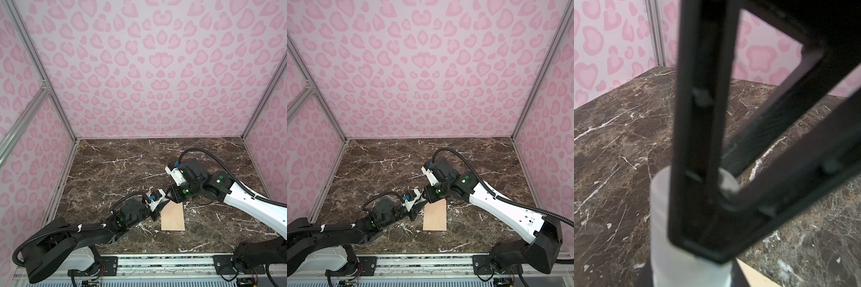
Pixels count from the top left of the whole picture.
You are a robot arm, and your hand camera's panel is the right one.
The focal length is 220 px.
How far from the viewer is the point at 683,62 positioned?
0.114ft

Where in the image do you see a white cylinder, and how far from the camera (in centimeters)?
(691, 279), 6.1 centimeters

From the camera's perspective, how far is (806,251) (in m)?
0.269

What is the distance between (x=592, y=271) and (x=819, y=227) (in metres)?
0.279

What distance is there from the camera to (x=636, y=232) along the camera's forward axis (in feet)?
0.910

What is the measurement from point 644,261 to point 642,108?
365 mm

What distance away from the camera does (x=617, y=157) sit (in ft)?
1.268

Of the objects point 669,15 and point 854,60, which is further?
point 669,15

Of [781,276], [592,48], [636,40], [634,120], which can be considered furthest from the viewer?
[636,40]

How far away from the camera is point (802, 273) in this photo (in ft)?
0.824

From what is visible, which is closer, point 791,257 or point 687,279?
point 687,279

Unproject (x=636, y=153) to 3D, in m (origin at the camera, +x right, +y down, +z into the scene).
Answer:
(-0.156, 0.018, 0.395)

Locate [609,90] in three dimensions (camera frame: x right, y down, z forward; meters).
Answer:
(-0.344, -0.157, 0.643)

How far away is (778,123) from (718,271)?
48mm

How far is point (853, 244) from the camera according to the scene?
0.912 ft

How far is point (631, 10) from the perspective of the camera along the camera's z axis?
2.121 ft

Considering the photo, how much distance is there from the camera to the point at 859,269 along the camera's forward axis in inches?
10.14

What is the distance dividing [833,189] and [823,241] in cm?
27.4
